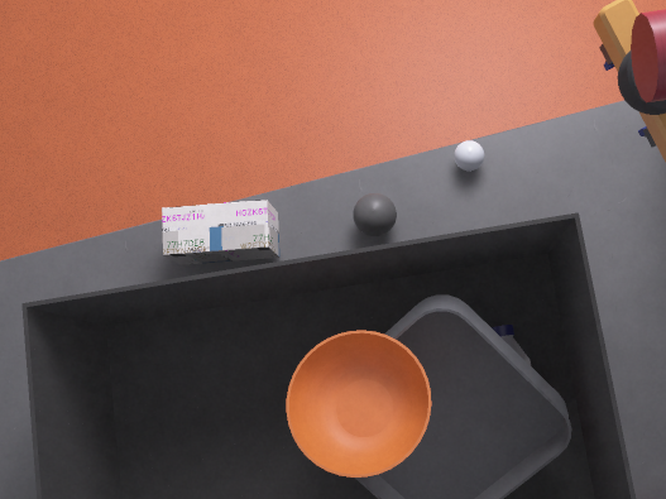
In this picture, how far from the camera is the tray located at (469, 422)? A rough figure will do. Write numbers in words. Nine hundred seventy-four millimetres.
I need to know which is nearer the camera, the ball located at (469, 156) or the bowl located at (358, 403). The bowl.
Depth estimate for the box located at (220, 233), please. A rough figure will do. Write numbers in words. One thousand fifty-eight millimetres.
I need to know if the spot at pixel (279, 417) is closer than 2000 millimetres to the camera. Yes.
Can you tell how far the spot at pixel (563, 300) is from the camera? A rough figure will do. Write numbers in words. One thousand sixteen millimetres.
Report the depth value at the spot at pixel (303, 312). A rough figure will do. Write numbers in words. One thousand one hundred millimetres.
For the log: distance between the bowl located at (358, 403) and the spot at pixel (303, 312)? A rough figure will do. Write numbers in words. Two hundred eleven millimetres.
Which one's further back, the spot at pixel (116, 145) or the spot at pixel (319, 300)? The spot at pixel (116, 145).
